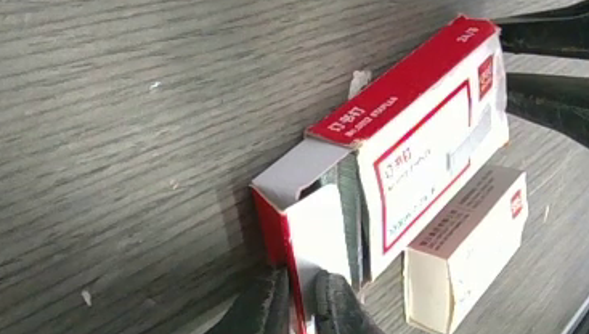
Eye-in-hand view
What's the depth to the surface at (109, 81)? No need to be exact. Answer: 11 centimeters
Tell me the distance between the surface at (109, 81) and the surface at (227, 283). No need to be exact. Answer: 5 centimeters
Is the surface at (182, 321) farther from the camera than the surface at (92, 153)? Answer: yep
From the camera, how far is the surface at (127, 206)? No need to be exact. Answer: 12 centimeters
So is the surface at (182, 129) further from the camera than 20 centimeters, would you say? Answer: nope
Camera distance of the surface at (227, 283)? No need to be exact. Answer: 14 centimeters
